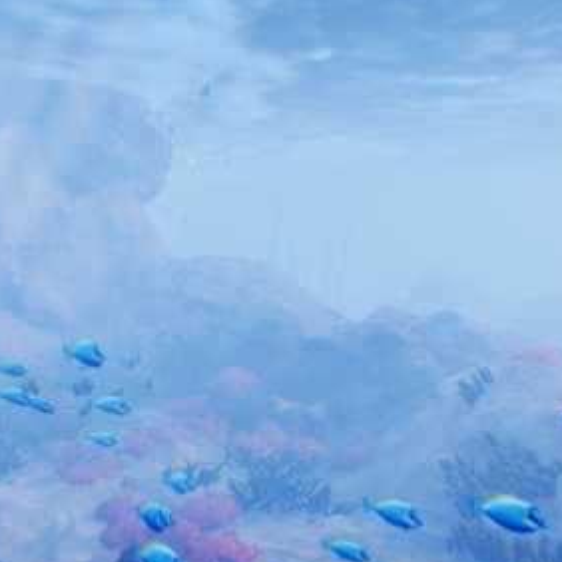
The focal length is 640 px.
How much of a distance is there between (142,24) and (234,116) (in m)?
15.2

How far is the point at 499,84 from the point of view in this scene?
1168 inches

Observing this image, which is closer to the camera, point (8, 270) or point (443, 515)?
point (443, 515)

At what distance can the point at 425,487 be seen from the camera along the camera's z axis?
600 inches

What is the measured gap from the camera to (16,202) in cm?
2547

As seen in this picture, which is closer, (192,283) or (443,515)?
(443,515)

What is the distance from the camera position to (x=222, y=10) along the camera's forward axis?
20.2 m

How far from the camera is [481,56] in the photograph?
83.5 feet

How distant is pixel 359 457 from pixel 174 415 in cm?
603

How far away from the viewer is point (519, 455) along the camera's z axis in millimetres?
14223

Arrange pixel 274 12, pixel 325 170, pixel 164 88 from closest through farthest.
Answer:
pixel 274 12
pixel 164 88
pixel 325 170

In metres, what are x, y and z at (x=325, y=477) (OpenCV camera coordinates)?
(1.21, 5.50, 17.31)

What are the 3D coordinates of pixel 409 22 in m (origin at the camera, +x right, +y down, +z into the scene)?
(3.66, -7.47, 21.63)

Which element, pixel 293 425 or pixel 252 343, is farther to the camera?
pixel 252 343

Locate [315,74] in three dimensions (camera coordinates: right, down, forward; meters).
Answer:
(1.15, -7.88, 27.69)

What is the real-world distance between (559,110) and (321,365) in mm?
21401

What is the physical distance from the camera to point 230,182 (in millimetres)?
75818

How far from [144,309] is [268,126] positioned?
59.0 feet

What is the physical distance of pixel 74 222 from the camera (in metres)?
27.5

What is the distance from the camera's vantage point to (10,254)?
24045mm

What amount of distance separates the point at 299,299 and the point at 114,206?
31.2 ft

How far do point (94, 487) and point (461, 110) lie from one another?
27.3m

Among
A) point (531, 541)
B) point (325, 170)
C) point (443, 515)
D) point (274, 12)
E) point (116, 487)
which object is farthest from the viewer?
point (325, 170)
